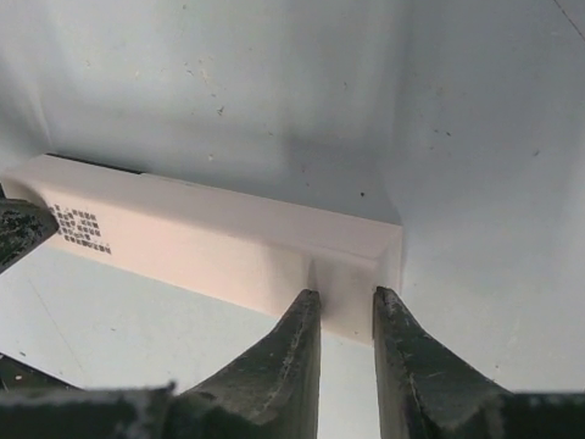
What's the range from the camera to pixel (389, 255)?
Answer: Looking through the camera, pixel (389, 255) is about 144 millimeters away.
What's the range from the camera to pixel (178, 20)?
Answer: Looking through the camera, pixel (178, 20) is about 163 millimeters away.
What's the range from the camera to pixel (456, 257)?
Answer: Looking through the camera, pixel (456, 257) is about 147 millimeters away.
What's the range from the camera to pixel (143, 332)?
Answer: Looking through the camera, pixel (143, 332) is about 248 millimeters away.
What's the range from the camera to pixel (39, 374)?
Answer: Looking through the camera, pixel (39, 374) is about 326 millimeters away.
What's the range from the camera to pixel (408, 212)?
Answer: Looking through the camera, pixel (408, 212) is about 149 millimeters away.
